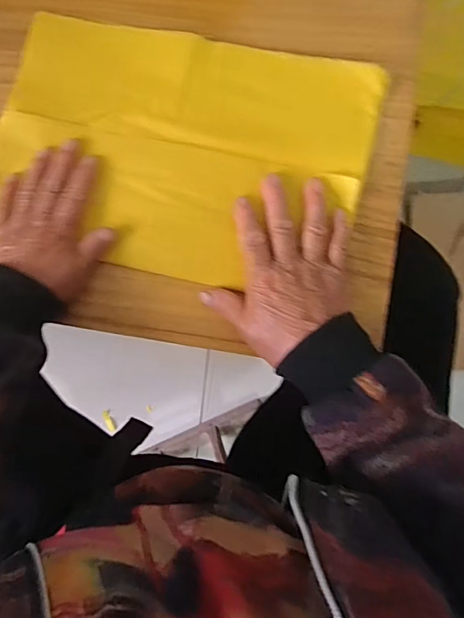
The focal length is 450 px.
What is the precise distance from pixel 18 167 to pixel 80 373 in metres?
0.52

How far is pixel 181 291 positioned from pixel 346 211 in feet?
0.50

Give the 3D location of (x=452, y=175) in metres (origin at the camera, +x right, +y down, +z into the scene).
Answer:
(0.374, -0.236, 0.837)

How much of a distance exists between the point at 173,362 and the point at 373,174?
0.55 metres

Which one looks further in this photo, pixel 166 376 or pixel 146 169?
pixel 166 376

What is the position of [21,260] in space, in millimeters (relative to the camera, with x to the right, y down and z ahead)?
(-170, -39, 342)

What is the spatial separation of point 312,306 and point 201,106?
196 millimetres

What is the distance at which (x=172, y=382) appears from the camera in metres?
0.85

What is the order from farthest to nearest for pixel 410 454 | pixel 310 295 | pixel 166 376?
pixel 166 376
pixel 310 295
pixel 410 454

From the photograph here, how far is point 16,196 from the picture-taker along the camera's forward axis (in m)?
0.37

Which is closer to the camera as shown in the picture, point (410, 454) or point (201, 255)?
point (410, 454)

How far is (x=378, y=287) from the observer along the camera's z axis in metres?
0.39

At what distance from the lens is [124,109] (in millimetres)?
384

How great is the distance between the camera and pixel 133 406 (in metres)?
0.84

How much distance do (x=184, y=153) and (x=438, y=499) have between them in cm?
31.1

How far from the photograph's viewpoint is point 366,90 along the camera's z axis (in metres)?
0.39

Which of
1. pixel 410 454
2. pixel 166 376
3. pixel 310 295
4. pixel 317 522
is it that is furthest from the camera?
pixel 166 376

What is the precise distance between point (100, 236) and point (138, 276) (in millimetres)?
47

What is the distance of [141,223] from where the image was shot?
384 mm

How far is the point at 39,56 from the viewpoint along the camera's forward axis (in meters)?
0.37

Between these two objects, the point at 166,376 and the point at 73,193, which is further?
the point at 166,376

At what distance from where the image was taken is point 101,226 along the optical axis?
1.231ft

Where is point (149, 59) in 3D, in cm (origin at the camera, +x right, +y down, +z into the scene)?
(-7.4, -22.0, 37.7)
